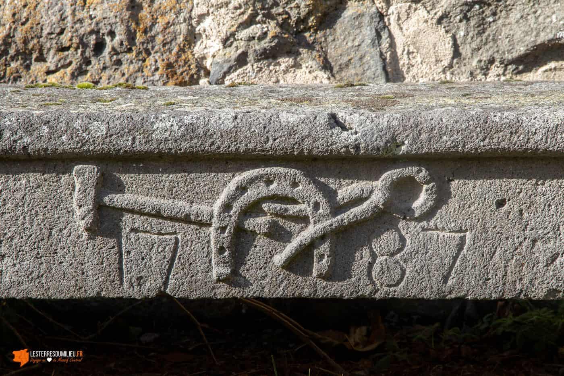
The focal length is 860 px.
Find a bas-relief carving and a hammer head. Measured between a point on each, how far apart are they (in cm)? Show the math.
Bas-relief carving: pixel (268, 218), depth ≈ 107.8 cm
Hammer head: pixel (87, 196), depth ≈ 106.0 cm
Difference across the image ≈ 22.6 cm
Depth difference = 107.8 - 106.0 = 1.8 cm
Total distance = √(difference across the image² + depth difference²) = √(22.6² + 1.8²) = 22.7 cm
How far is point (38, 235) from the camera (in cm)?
107.6
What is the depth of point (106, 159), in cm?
105.8
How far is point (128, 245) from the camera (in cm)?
108.7
